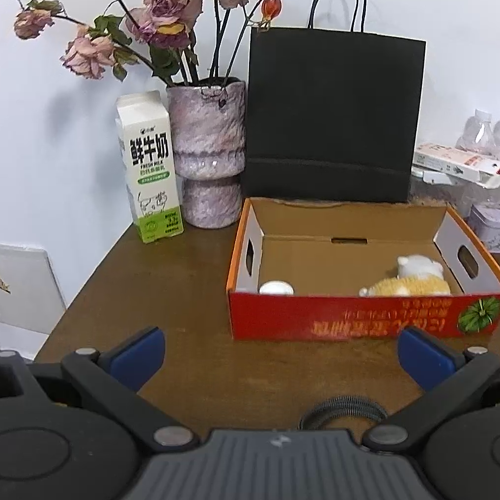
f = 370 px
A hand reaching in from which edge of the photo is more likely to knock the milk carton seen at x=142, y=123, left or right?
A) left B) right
A)
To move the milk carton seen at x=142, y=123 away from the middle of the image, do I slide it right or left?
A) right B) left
B)
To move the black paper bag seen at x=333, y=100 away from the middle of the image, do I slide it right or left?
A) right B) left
A)
